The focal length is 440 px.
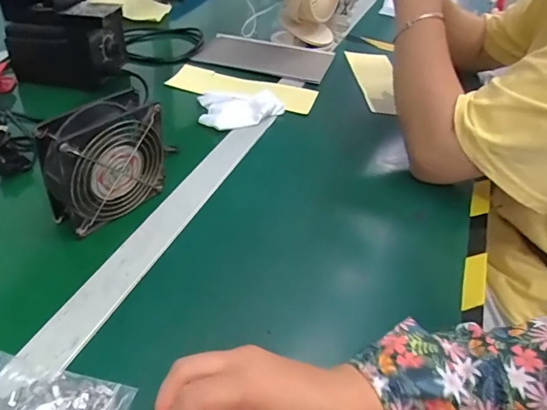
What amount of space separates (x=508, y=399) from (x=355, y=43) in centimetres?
81.2

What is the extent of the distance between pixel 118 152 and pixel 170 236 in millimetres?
101

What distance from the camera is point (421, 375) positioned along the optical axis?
29.4cm

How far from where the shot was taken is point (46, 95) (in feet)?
2.287

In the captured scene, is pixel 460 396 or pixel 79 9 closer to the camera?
pixel 460 396

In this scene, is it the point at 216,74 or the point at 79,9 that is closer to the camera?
the point at 79,9

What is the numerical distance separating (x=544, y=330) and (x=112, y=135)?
1.300 ft

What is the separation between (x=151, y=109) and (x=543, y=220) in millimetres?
522

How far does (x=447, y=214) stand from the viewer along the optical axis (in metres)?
0.595

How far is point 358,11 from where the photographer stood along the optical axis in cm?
115.2

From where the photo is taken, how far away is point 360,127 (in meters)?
0.700

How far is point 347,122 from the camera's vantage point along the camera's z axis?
703 mm

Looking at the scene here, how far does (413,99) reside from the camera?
59.0 cm

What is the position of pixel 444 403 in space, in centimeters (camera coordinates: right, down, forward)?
(10.9, 12.7, 28.7)

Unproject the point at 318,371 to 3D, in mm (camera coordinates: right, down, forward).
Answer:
(30, 111, 295)

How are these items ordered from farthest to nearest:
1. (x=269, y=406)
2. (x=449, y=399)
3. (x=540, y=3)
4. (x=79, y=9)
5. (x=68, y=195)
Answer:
(x=540, y=3) → (x=79, y=9) → (x=68, y=195) → (x=449, y=399) → (x=269, y=406)

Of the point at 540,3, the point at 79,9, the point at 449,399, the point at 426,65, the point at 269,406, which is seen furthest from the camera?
the point at 540,3

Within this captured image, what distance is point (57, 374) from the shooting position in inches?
12.49

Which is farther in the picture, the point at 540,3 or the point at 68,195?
the point at 540,3

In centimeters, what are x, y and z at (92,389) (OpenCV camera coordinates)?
(-13.5, 13.8, 31.6)

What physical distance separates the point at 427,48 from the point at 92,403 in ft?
1.800

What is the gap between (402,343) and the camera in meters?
0.316

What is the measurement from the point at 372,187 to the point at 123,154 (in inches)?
13.84
